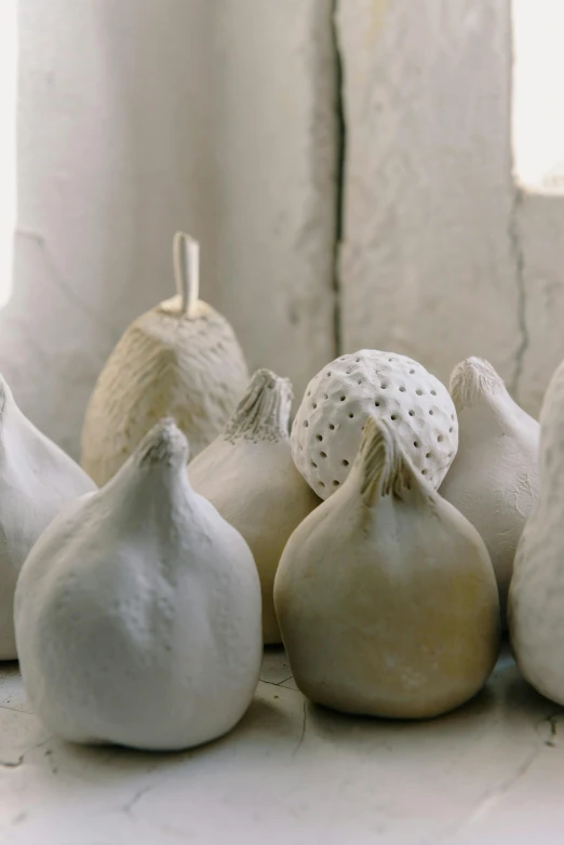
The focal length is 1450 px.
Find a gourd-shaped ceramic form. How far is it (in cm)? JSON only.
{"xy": [142, 612], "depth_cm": 48.5}
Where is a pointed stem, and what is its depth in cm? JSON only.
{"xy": [186, 270], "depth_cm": 72.8}
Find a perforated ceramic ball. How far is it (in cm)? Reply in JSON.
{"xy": [376, 399], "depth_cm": 54.7}
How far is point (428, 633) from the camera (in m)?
0.508
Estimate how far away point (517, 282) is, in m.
0.768
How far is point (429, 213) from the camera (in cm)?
80.1
